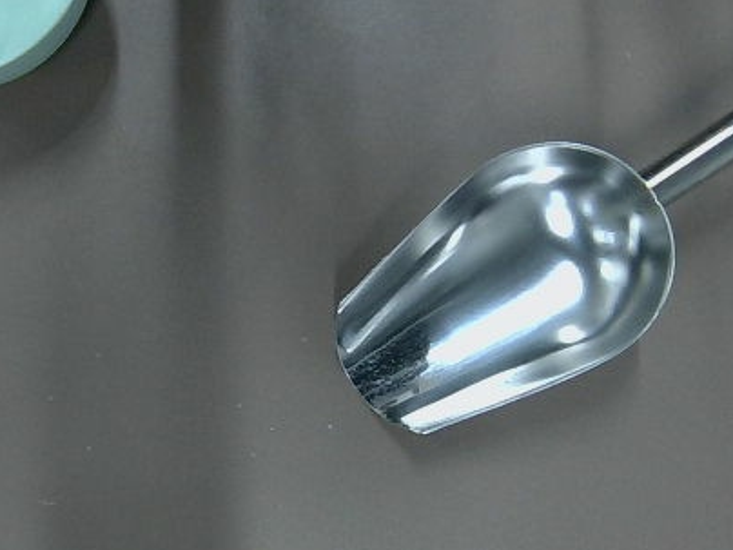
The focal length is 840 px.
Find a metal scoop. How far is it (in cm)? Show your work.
Location: (539, 267)
Edge pixels: (562, 143), (642, 334)
Apparent span = √((642 − 562)² + (334 − 143)²) = 207 px
True span ≈ 8.9 cm
Distance = focal length × true span ÷ apparent span = 840 × 8.9 ÷ 207 = 36.1 cm
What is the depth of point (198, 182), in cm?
40.8
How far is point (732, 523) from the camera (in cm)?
38.0
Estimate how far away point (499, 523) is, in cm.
38.7
